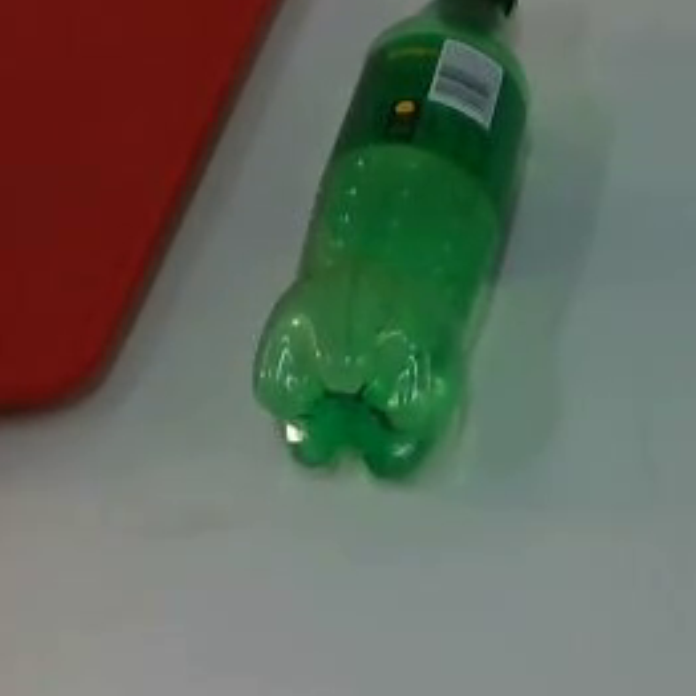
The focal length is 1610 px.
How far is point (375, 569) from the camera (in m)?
0.486
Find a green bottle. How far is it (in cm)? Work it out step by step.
Location: (370, 333)
Endpoints: (323, 184), (505, 233)
Size in pixels = √((505 − 323)² + (233 − 184)²) = 188 px
Actual size ≈ 6.2 cm
Depth = focal length × actual size ÷ size in pixels = 1610 × 6.2 ÷ 188 = 53.1 cm
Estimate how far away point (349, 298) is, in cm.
49.1
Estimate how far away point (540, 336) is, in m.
0.547
